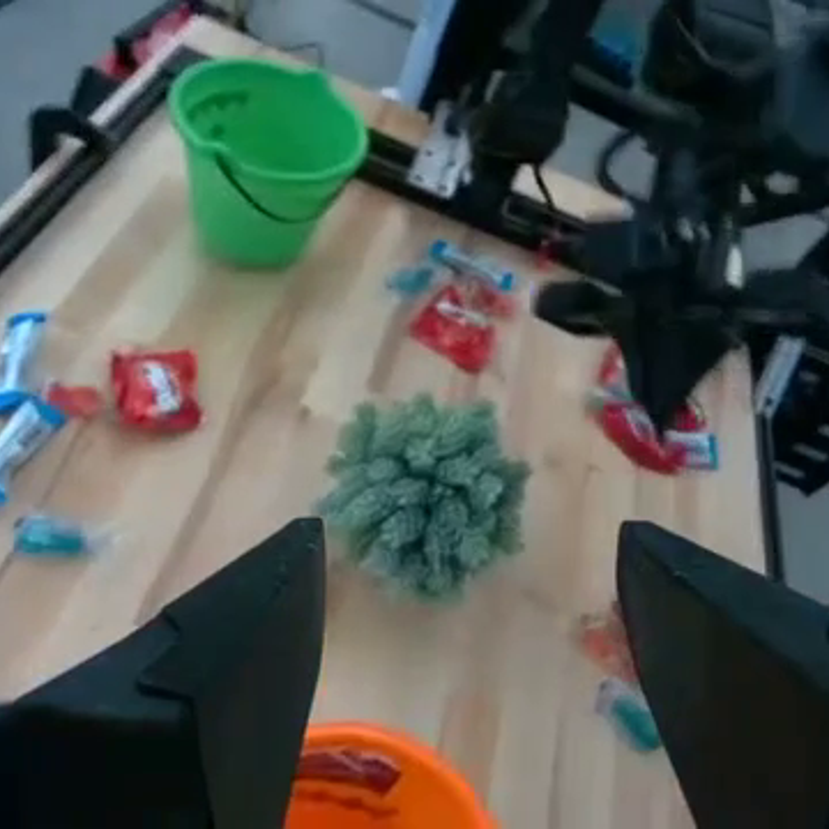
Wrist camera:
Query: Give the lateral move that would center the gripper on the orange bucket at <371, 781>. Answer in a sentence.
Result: Laterally, the orange bucket at <371, 781> lies away from the gripper tips by 0.030 m left.
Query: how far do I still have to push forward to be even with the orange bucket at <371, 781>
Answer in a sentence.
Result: Measured along the approach axis, the fingertips are short of the orange bucket at <371, 781> by 0.210 m.
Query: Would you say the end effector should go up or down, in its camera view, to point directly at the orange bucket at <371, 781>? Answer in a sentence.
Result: From the wrist cam's viewpoint, getting the tool on the orange bucket at <371, 781> means going down.
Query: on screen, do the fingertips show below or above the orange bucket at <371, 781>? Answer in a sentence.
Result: The fingertips appear above the orange bucket at <371, 781> in the photo.
